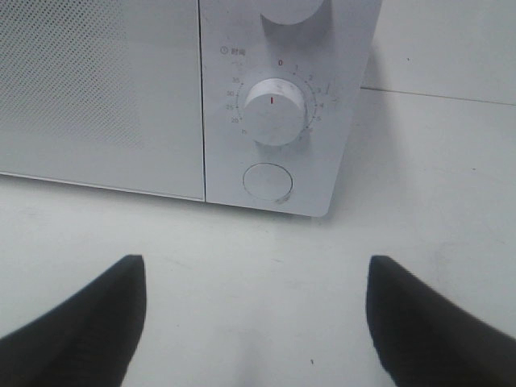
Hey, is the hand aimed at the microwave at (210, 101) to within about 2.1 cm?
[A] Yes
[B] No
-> [B]
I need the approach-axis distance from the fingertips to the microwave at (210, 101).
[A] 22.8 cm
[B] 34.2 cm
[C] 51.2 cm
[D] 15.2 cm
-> [D]
